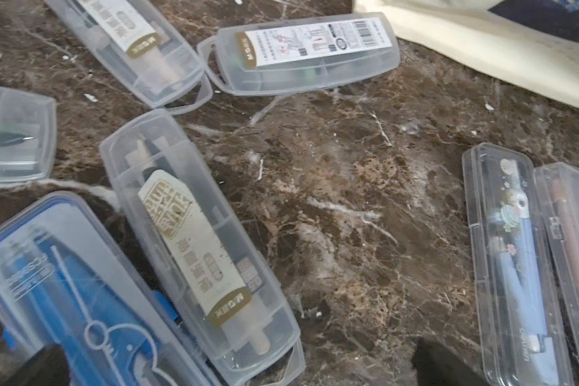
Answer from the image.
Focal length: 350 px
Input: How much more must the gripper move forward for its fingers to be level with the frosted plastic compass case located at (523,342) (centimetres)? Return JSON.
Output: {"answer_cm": 6.6}
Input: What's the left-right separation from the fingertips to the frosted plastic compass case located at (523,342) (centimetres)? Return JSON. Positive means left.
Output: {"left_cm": -15.6}
